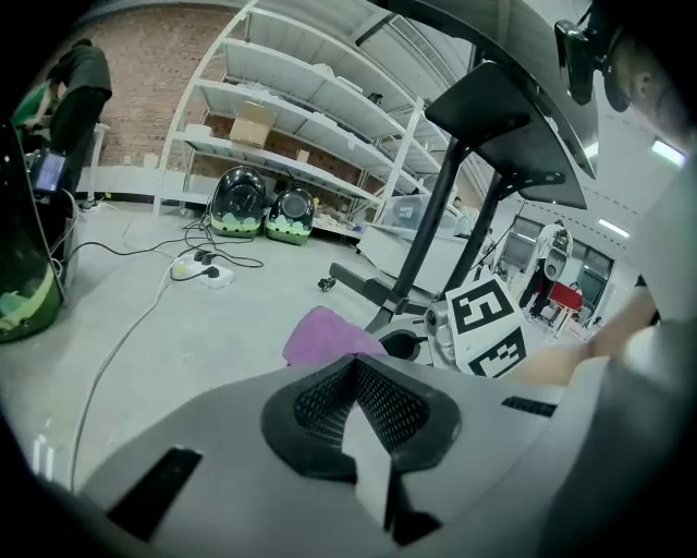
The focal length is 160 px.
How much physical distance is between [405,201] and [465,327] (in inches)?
54.84

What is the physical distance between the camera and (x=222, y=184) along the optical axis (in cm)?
67.3

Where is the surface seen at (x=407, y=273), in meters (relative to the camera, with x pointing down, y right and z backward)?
(-0.001, 0.161, -0.455)

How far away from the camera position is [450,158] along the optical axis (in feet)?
1.145

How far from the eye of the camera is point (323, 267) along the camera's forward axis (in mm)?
925

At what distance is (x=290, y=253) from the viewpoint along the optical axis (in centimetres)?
95.5

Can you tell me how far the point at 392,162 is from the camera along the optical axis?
154.7cm

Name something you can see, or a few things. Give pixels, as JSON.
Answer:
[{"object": "cloth", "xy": [328, 337]}, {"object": "power strip", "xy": [202, 269]}]

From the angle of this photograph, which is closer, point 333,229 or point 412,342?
point 412,342

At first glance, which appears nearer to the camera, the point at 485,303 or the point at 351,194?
the point at 485,303

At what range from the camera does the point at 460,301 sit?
150 mm

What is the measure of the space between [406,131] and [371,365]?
220.2 centimetres

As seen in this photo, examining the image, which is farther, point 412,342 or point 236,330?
point 236,330

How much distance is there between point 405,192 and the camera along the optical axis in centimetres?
248.5

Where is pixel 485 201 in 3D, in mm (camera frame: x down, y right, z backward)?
(-238, 439, -428)

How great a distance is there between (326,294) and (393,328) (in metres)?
0.452

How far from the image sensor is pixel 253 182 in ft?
2.506

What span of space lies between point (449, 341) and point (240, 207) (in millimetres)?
1044
